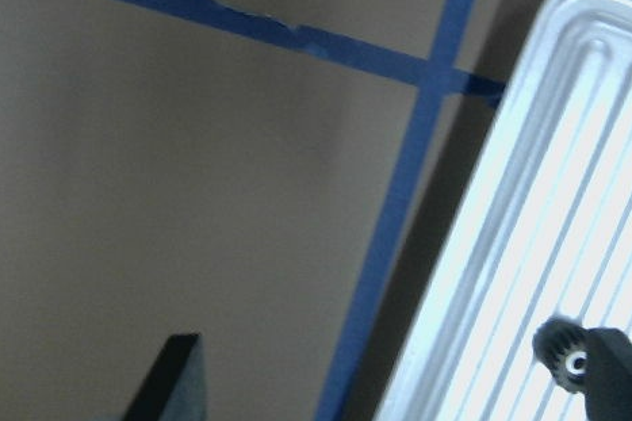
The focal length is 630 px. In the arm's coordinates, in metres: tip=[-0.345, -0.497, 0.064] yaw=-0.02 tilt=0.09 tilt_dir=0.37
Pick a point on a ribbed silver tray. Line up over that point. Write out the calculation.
Ribbed silver tray: pixel (616, 207)
Spot straight below the gripper: (361, 263)
Offset right in the image ~ 0.095 m
Offset up in the image ~ 0.018 m
Image right, in the arm's axes = (cos(yaw), sin(yaw)) = (cos(-0.02), sin(-0.02)) = (1.000, -0.020)
Image up, in the arm's axes = (-sin(yaw), cos(yaw)) = (0.020, 1.000)
Move = offset right * image right + offset up * image up = 0.095 * (1.000, -0.020) + 0.018 * (0.020, 1.000) = (0.095, 0.016) m
Target = tip + move = (-0.345, -0.497) + (0.095, 0.016) = (-0.250, -0.481) m
Distance to move = sqrt(0.095**2 + 0.016**2) = 0.096 m
Lined up already (within 0.02 m)? 0.096 >= 0.02, so no
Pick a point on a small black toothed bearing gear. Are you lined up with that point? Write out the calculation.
Small black toothed bearing gear: pixel (559, 341)
Spot straight below the gripper: (361, 263)
Offset right in the image ~ 0.073 m
Offset up in the image ~ -0.032 m
Image right, in the arm's axes = (cos(yaw), sin(yaw)) = (cos(-0.02), sin(-0.02)) = (1.000, -0.020)
Image up, in the arm's axes = (-sin(yaw), cos(yaw)) = (0.020, 1.000)
Move = offset right * image right + offset up * image up = 0.073 * (1.000, -0.020) + (-0.032) * (0.020, 1.000) = (0.072, -0.033) m
Target = tip + move = (-0.345, -0.497) + (0.072, -0.033) = (-0.273, -0.530) m
Distance to move = sqrt(0.072**2 + (-0.033)**2) = 0.079 m
Lined up (within 0.02 m)? 0.079 >= 0.02, so no
